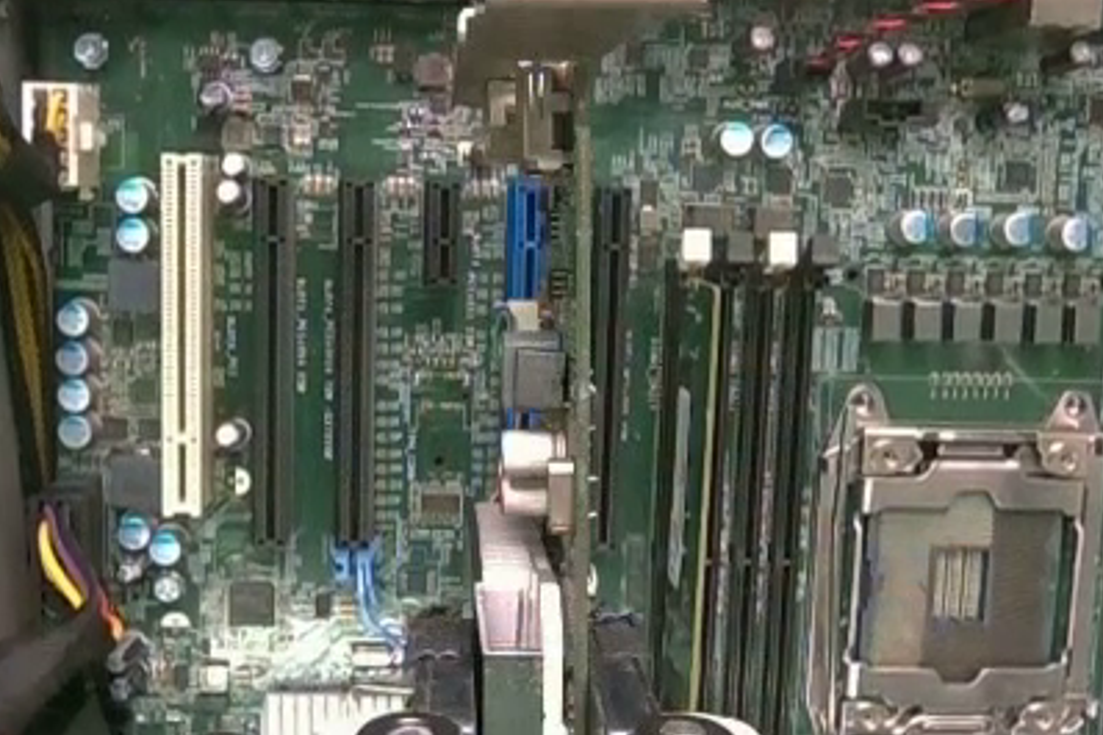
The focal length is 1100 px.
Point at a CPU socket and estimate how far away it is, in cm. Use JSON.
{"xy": [951, 625], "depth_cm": 28.1}
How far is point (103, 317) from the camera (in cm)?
26.7
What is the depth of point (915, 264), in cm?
27.4
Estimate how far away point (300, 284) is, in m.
0.27
